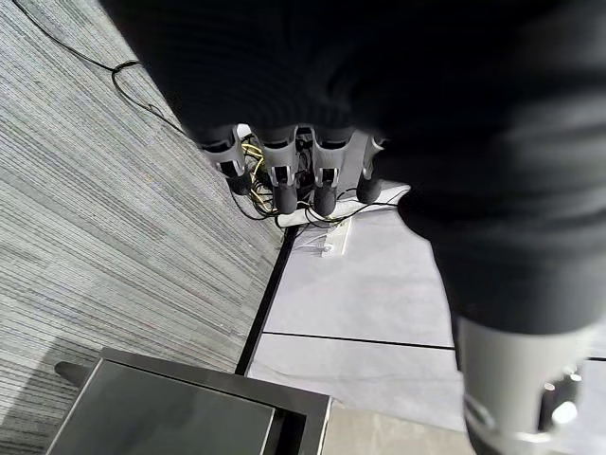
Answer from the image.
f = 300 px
Say the depth of point (x=115, y=338). (Unit: centimetres) About 62.2cm.
How far back is point (x=239, y=438) relative to point (x=458, y=344), as seen by the camera (centimetres)? About 17.9cm.
Q: distance between point (x=115, y=338) and point (x=368, y=333) (centimetres)? About 55.9cm.
Please compute the straight-line distance between point (x=288, y=336) and point (x=445, y=377). (Unit: centimetres) About 40.1cm.
Point (x=368, y=333) and point (x=445, y=377): which of them is farther from the lens? Point (x=368, y=333).
I want to know how far point (x=458, y=344) is from point (x=393, y=330). (Unit: centimetres) About 65.2cm.
What depth does the camera see point (x=288, y=336) at (centimetres)? About 81.9cm.
